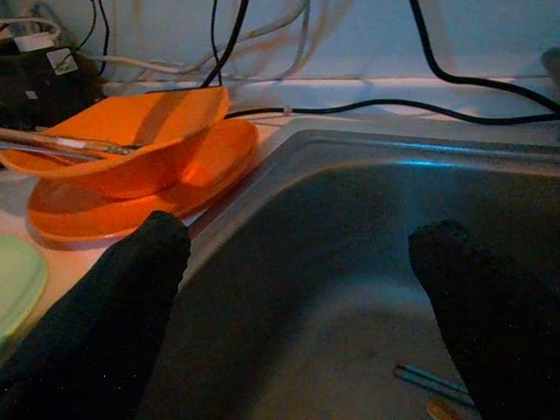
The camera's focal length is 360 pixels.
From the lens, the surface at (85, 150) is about 32 cm away.
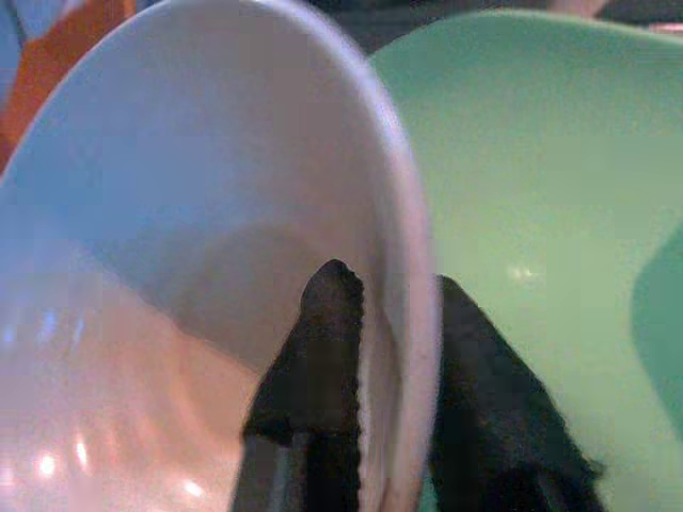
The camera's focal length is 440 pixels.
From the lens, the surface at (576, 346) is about 11 cm away.
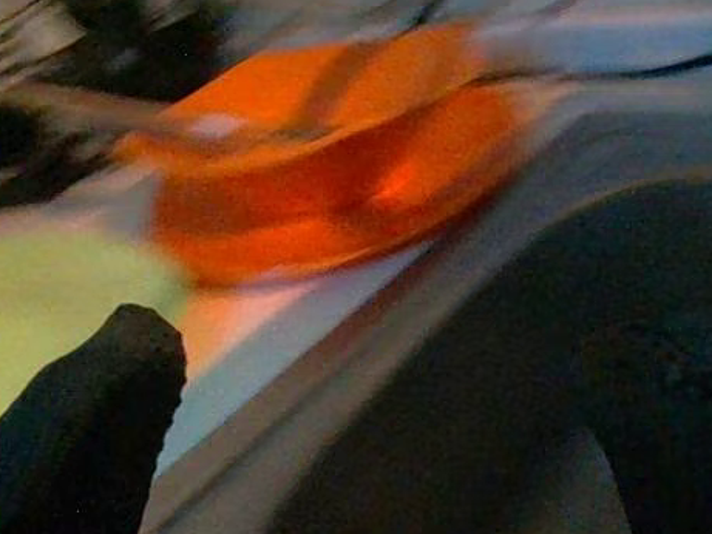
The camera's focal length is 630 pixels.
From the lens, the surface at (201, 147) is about 34 cm away.
